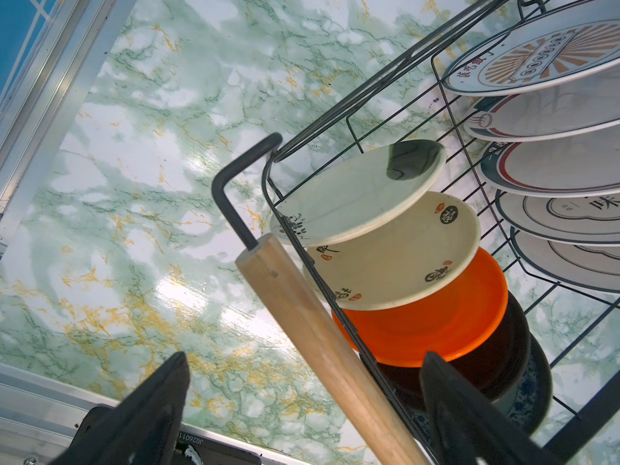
Prompt: Is the spot at pixel [500, 15] or the spot at pixel [297, 17] the nearer one? Use a full sentence.
Response: Comparing how far the spot at pixel [500, 15] and the spot at pixel [297, 17] are from the camera, the nearer is the spot at pixel [297, 17].

Prompt: farther from camera: the spot at pixel [141, 69] than the spot at pixel [159, 447]?
Response: Yes

Prompt: Roughly how far is the spot at pixel [22, 162] from the spot at pixel [253, 402] in the actual scene? Use a full sentence.
Response: The estimated distance from the spot at pixel [253, 402] to the spot at pixel [22, 162] is 13.0 inches.

Prompt: please estimate depth for the spot at pixel [474, 125]
Use a full sentence.
Response: Measured from the camera, the spot at pixel [474, 125] is 12.2 inches away.

Prompt: What's the camera's distance to the spot at pixel [253, 402]? Use a full sentence.
Response: The distance between the camera and the spot at pixel [253, 402] comes out to 12.5 inches.

